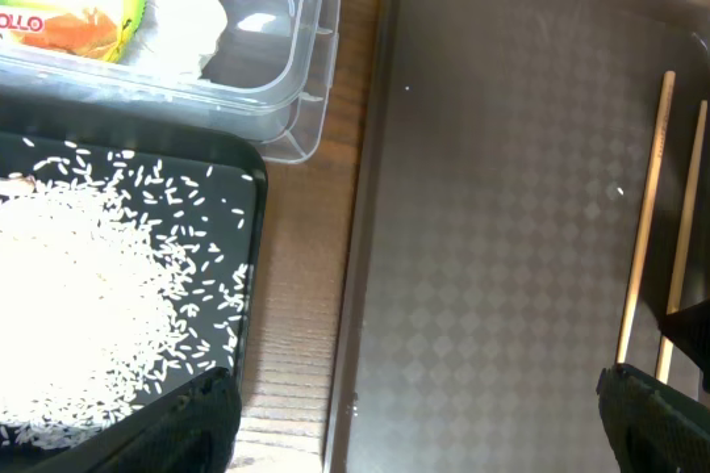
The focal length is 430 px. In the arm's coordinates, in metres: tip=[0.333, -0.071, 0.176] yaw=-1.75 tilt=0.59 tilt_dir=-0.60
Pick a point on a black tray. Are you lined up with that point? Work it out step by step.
Black tray: pixel (46, 122)
Going straight down, the gripper lands at: (336, 311)
Offset right in the image ≈ -0.159 m
Offset up in the image ≈ 0.102 m
Image right, in the arm's axes = (cos(yaw), sin(yaw)) = (cos(-1.75), sin(-1.75)) = (-0.178, -0.984)
Image up, in the arm's axes = (-sin(yaw), cos(yaw)) = (0.984, -0.178)
Move = offset right × image right + offset up × image up = -0.159 × (-0.178, -0.984) + 0.102 × (0.984, -0.178) = (0.129, 0.138) m
Goal = tip + move = (0.333, -0.071) + (0.129, 0.138) = (0.462, 0.067) m
Distance to move = √(0.129² + 0.138²) = 0.189 m
Lined up (within 0.02 m)? 0.189 ≥ 0.02, so no
